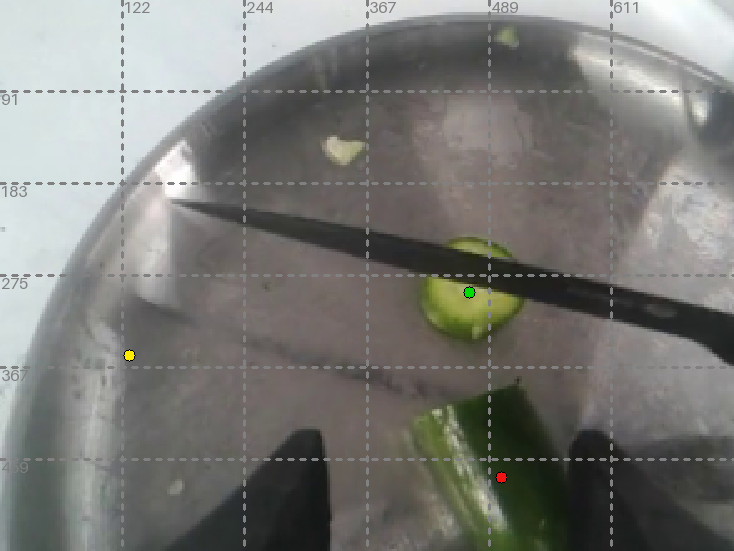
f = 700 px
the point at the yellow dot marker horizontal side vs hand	Left.
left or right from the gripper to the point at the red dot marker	Right.
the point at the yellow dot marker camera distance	17 cm.
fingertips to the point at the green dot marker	Right: 1 cm, up: 1 cm and forward: 7 cm.
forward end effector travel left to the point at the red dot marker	3 cm.
